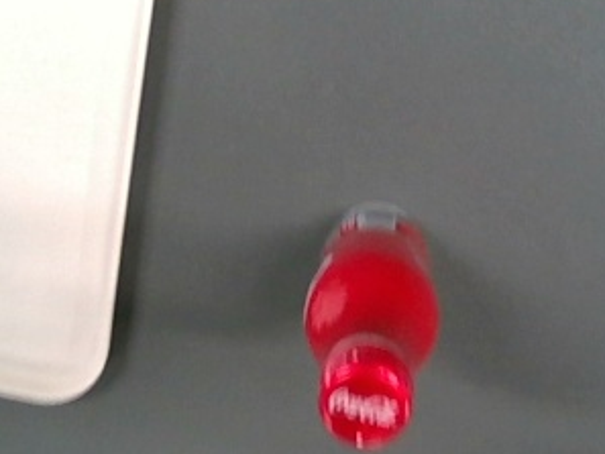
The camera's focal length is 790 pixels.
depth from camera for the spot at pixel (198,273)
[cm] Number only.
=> 42.2
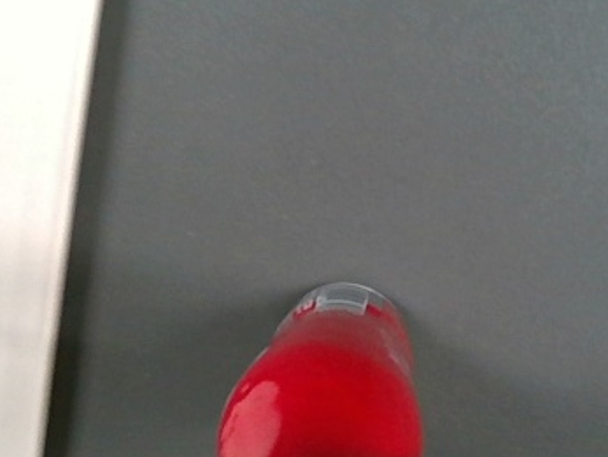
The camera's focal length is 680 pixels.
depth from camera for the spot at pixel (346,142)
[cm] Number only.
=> 27.9
